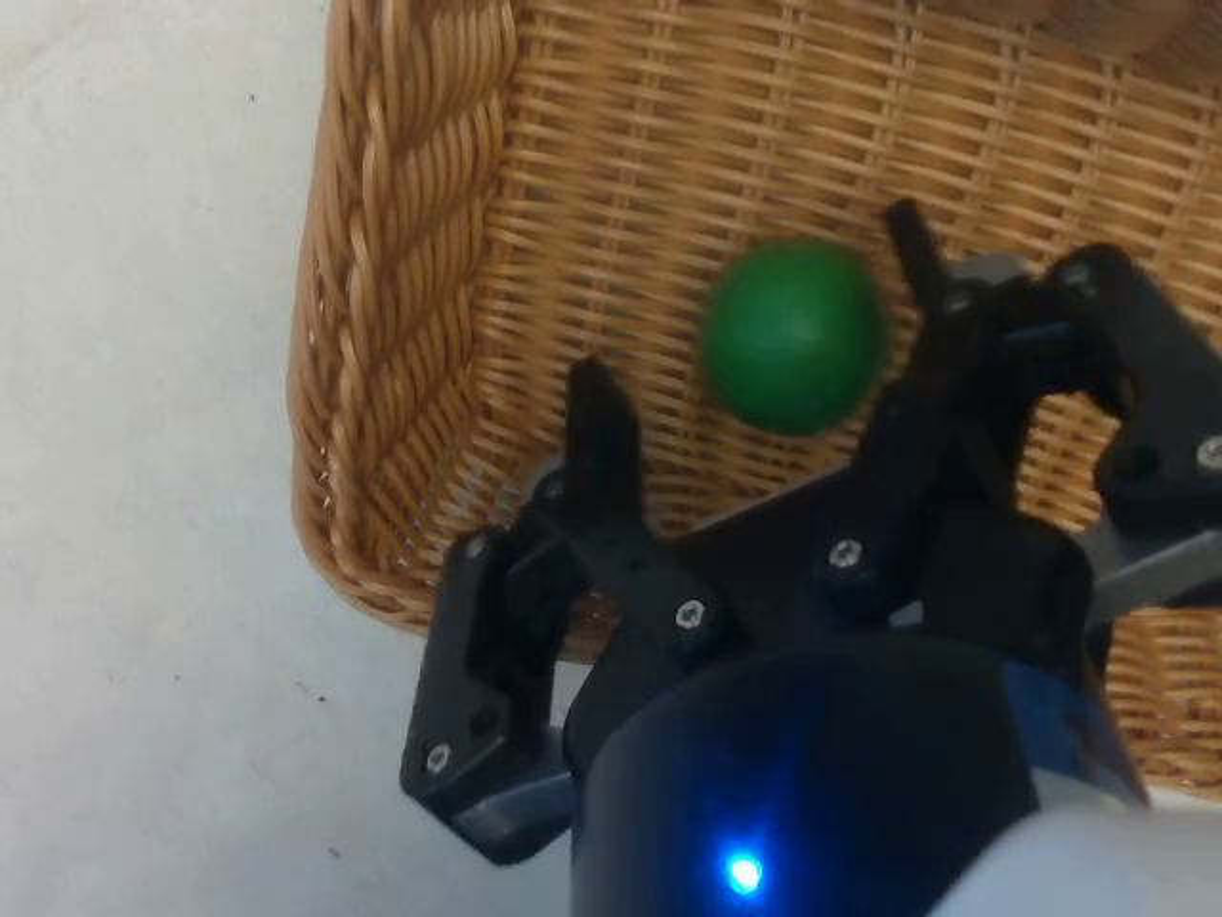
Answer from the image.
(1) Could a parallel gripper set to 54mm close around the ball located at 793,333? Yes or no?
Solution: yes
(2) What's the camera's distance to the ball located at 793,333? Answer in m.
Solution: 0.257m from the camera.
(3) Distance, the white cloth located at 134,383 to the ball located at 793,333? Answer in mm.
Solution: Just about 177mm.
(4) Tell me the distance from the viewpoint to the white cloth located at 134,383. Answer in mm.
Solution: The white cloth located at 134,383 sits about 313mm away.
